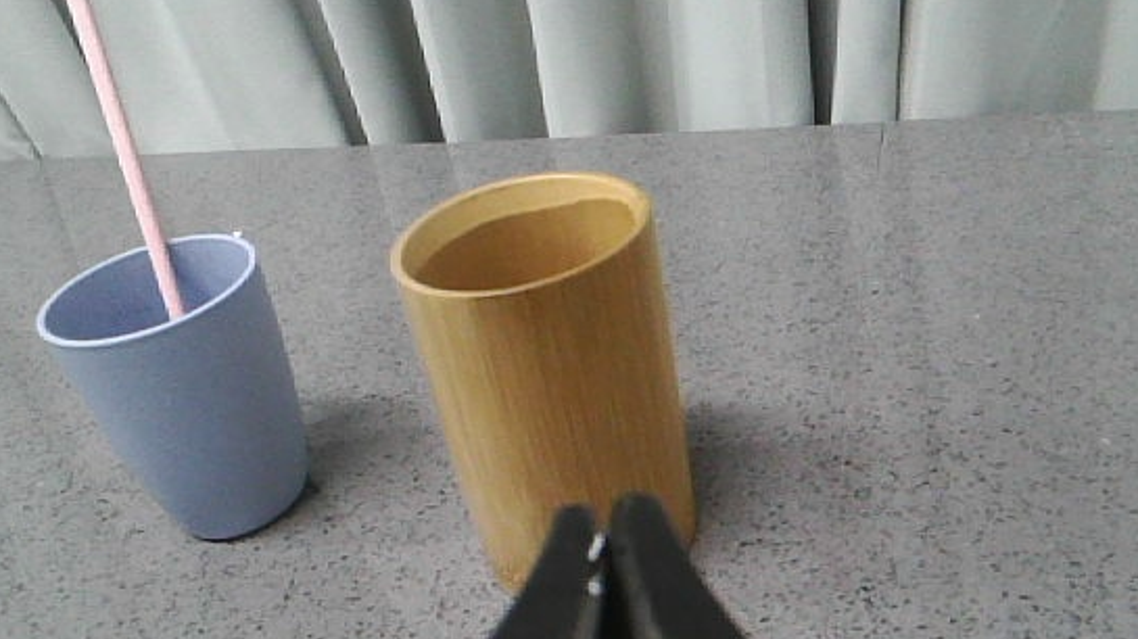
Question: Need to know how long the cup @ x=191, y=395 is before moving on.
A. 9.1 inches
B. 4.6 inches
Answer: B

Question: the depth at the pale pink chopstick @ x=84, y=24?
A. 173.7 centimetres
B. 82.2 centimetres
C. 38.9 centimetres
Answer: C

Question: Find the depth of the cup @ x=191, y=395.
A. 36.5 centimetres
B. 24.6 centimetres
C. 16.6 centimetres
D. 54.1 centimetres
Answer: A

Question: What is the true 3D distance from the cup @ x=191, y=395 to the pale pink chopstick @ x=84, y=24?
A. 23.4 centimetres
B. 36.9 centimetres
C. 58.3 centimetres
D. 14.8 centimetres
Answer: D

